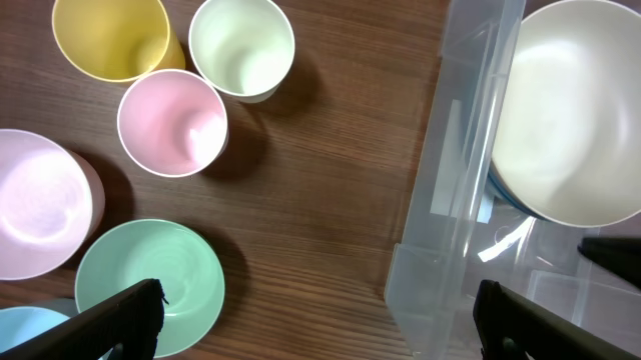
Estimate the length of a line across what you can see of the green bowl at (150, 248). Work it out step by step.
Real size ~ 12.1 cm
Opposite edges: (93, 245), (216, 319)
Size in the image = sqrt((216 - 93)**2 + (319 - 245)**2) = 144 px
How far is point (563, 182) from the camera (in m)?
0.337
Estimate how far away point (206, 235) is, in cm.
31.9
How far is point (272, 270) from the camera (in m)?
0.329
